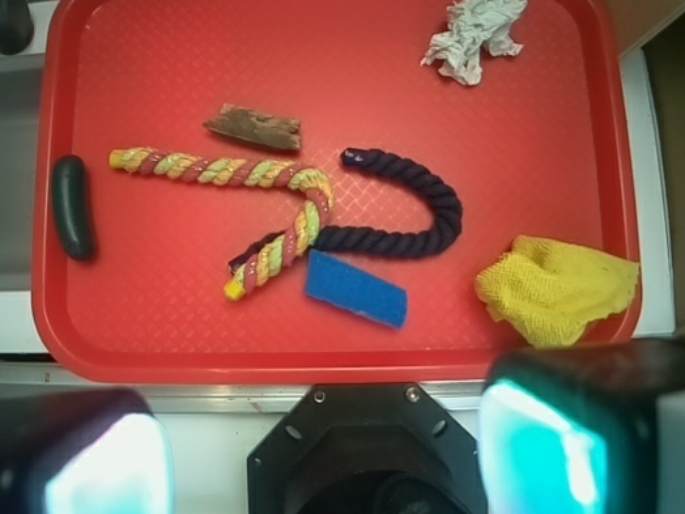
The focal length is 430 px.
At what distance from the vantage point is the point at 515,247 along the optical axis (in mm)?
305

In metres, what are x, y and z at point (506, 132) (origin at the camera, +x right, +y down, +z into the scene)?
(0.121, -0.092, 0.320)

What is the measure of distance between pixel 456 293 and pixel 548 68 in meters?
0.186

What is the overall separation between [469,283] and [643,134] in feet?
0.608

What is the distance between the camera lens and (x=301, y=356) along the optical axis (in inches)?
11.59

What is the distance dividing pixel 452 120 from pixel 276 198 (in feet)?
0.464

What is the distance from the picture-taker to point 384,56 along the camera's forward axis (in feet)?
1.055

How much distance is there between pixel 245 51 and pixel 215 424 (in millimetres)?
273

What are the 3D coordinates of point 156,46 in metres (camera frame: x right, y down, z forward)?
(-0.140, -0.158, 0.313)

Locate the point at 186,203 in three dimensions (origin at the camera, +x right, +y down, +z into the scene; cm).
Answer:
(-11.1, -3.8, 30.4)

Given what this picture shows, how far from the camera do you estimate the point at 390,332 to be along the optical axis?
11.94 inches

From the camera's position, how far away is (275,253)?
29.1 centimetres

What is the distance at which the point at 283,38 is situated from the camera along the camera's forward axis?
0.319m

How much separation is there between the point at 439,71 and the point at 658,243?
0.212 metres

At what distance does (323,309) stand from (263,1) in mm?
237

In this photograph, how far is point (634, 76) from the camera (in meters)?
0.330

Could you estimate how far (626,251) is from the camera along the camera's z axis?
29.6 centimetres

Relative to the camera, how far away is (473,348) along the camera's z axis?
305 millimetres
